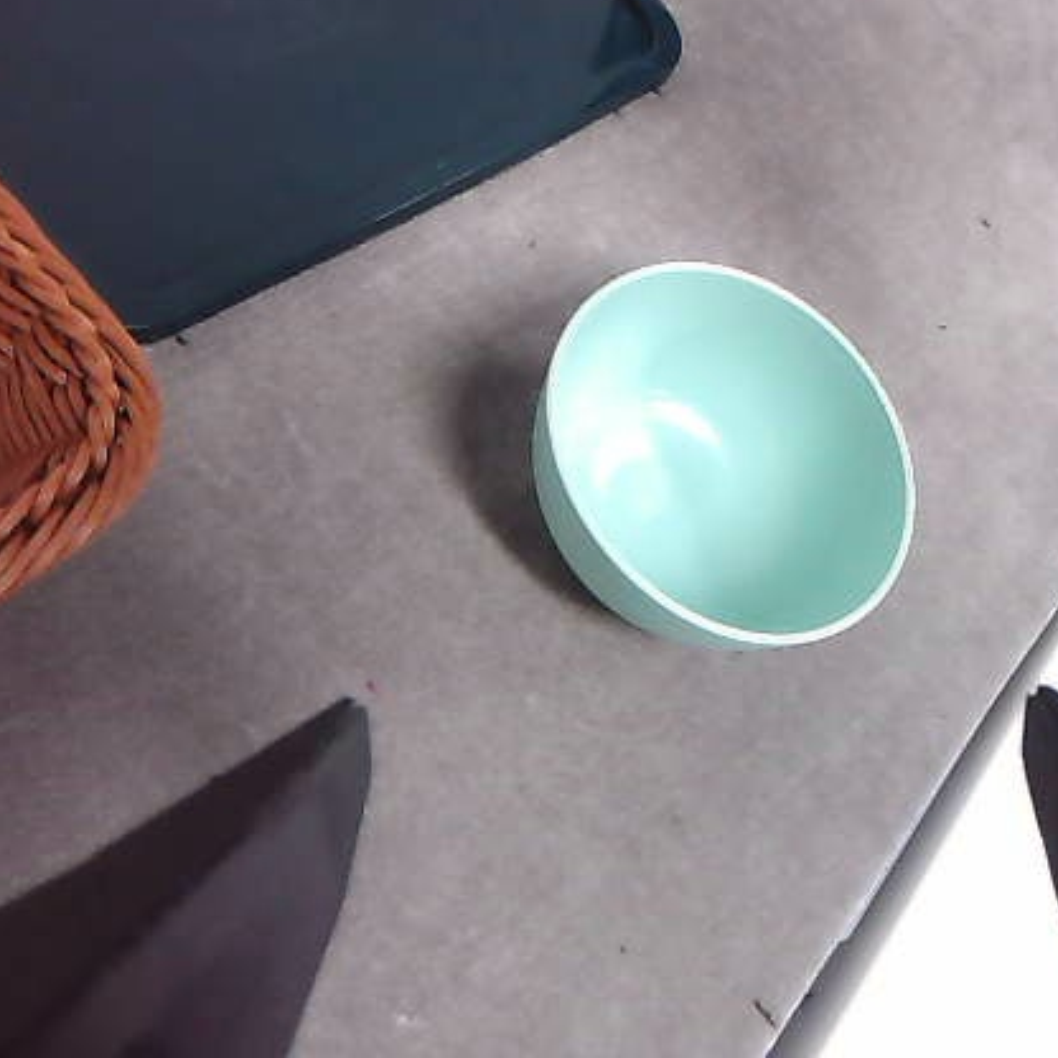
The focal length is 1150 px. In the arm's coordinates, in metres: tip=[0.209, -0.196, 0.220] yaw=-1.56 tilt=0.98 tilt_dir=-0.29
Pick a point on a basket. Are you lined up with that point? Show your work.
Basket: at (11, 395)
Where the gripper would land, going straight down: (362, 977)
Offset right in the picture: about -0.102 m
Offset up in the picture: about 0.106 m
Picture right, in the arm's axes = (cos(yaw), sin(yaw)) = (cos(-1.56), sin(-1.56)) = (0.011, -1.000)
Picture up, in the arm's axes = (-sin(yaw), cos(yaw)) = (1.000, 0.011)
Move = offset right * picture right + offset up * picture up = -0.102 * (0.011, -1.000) + 0.106 * (1.000, 0.011) = (0.105, 0.103) m
New position = tip + move = (0.209, -0.196) + (0.105, 0.103) = (0.314, -0.093) m
Length of the move = sqrt(0.105^2 + 0.103^2) = 0.147 m
Lined up (within 0.02 m)? 0.147 >= 0.02, so no
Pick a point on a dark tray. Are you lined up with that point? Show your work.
Dark tray: at (227, 54)
Where the gripper would land, going straight down: (362, 977)
Offset right in the picture: about -0.086 m
Offset up in the picture: about 0.259 m
Picture right, in the arm's axes = (cos(yaw), sin(yaw)) = (cos(-1.56), sin(-1.56)) = (0.011, -1.000)
Picture up, in the arm's axes = (-sin(yaw), cos(yaw)) = (1.000, 0.011)
Move = offset right * picture right + offset up * picture up = -0.086 * (0.011, -1.000) + 0.259 * (1.000, 0.011) = (0.258, 0.089) m
New position = tip + move = (0.209, -0.196) + (0.258, 0.089) = (0.467, -0.107) m
Length of the move = sqrt(0.258^2 + 0.089^2) = 0.273 m
Lined up (within 0.02 m)? 0.273 >= 0.02, so no
